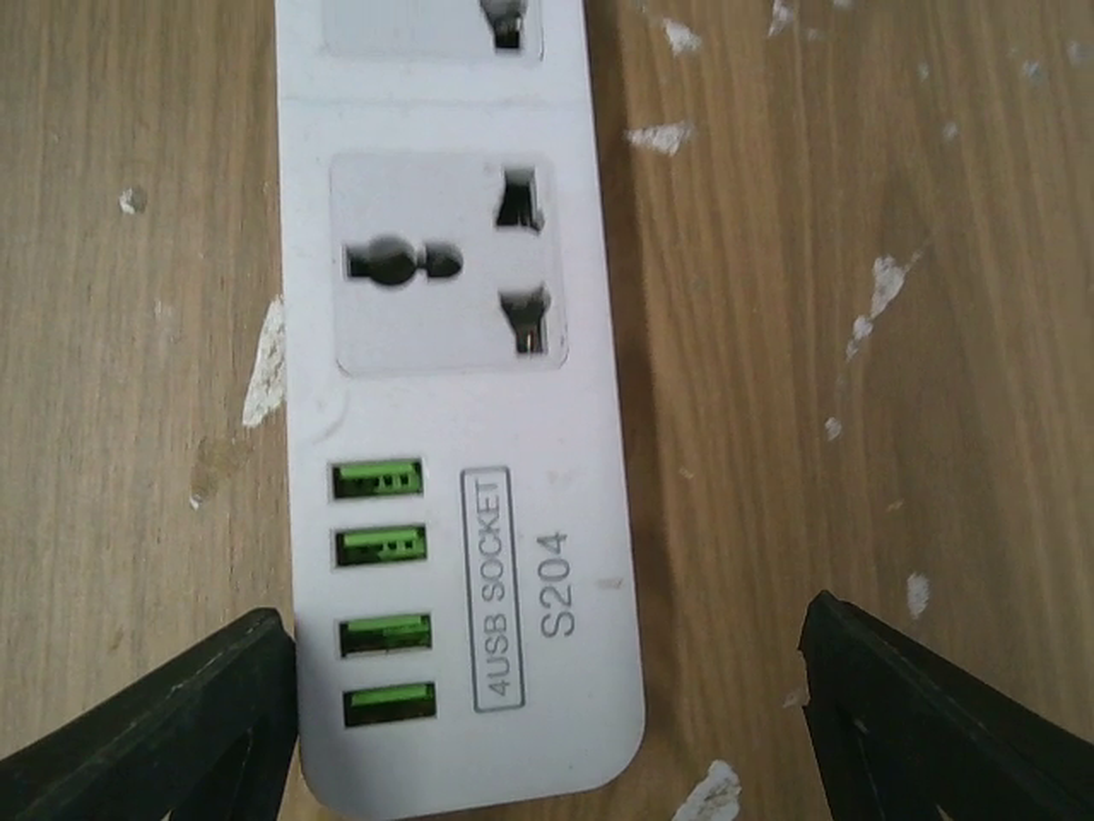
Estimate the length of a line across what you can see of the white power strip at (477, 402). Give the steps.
Actual span ≈ 4.9 cm
Endpoints: (287, 412), (617, 396)
Apparent span = √((617 - 287)² + (412 - 396)²) = 330 px
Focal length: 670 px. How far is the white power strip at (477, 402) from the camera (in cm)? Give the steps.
Distance = focal length · actual span / apparent span = 670 · 4.9 / 330 = 9.9 cm
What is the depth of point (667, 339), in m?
0.136
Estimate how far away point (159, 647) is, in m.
0.114
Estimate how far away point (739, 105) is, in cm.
14.6
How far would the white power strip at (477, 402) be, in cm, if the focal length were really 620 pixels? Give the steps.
Distance = focal length · actual span / apparent span = 620 · 4.9 / 330 = 9.2 cm
